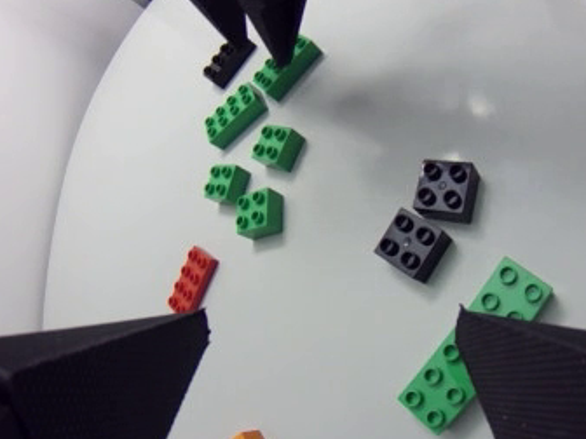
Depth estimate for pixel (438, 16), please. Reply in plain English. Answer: From the viewpoint of this photo, pixel (438, 16) is 27 cm away.
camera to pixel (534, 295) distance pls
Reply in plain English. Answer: The depth at pixel (534, 295) is 16 cm.
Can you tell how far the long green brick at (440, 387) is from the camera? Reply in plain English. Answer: The long green brick at (440, 387) sits 18 cm from the camera.
